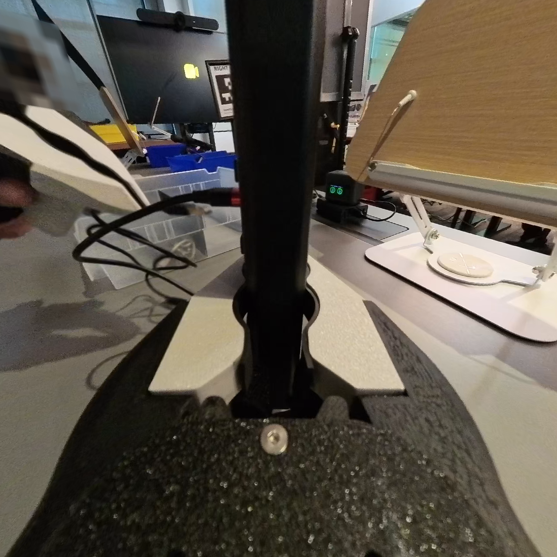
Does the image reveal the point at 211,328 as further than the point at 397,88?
No

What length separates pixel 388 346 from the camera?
0.075 metres

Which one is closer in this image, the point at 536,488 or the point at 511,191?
the point at 536,488

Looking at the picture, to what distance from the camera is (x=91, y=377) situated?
0.671ft

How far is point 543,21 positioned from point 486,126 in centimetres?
8.5

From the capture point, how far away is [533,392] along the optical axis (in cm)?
18.2

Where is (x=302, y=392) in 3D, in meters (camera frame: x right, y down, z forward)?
(0.018, 0.085, 0.176)

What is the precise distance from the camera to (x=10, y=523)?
0.424 ft

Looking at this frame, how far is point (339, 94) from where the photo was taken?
0.769 metres

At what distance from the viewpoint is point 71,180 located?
135 millimetres

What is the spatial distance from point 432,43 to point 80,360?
50.1 cm

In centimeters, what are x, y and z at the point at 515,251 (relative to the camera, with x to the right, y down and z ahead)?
(36.9, -4.2, 36.3)

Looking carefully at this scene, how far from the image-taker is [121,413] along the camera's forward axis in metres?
0.058

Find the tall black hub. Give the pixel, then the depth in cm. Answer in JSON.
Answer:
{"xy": [271, 150], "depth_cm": 6.6}

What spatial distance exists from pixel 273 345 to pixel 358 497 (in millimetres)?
63

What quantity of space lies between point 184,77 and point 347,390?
413.9cm

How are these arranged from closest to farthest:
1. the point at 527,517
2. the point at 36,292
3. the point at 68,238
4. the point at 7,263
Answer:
the point at 527,517 < the point at 36,292 < the point at 7,263 < the point at 68,238

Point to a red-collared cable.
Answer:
[223, 197]

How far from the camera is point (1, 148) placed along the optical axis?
118 millimetres
